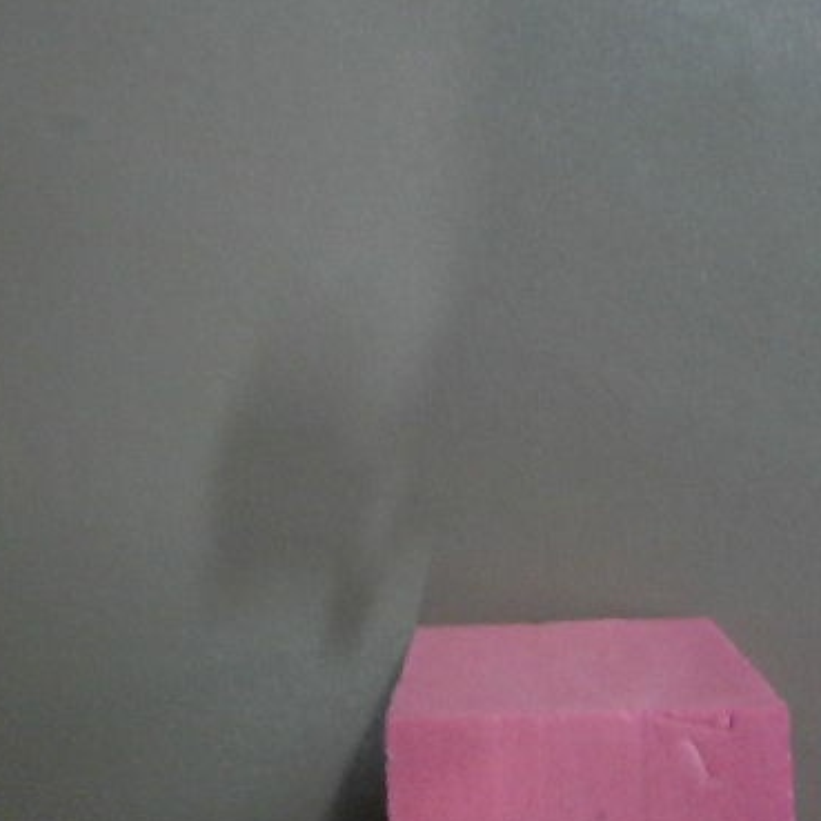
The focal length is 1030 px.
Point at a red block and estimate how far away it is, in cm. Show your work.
Location: (592, 746)
Edges: (386, 744), (790, 744)
Span in pixels = 790 - 386 = 404 px
True span ≈ 6.1 cm
Depth = focal length * true span / span in pixels = 1030 * 6.1 / 404 = 15.6 cm
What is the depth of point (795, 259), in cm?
21.9
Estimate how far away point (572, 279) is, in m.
0.220
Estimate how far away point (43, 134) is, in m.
0.224
